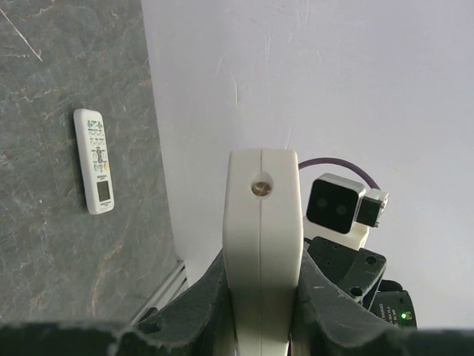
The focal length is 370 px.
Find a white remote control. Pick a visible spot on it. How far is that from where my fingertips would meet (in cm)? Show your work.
Where the fingertips would meet: pixel (263, 252), depth ≈ 14.9 cm
White remote control: pixel (88, 119), depth ≈ 45.6 cm
Ahead = object depth - fingertip depth = 45.6 - 14.9 = 30.7 cm
Right of the fingertips ≈ -22.3 cm
Down from the fingertips ≈ -12.7 cm
Straight-line distance = √(ahead² + right² + down²) = √(30.7² + (-22.3)² + (-12.7)²) = 40.0 cm
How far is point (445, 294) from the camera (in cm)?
83.7
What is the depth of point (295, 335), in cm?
11.5
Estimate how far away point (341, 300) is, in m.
0.090
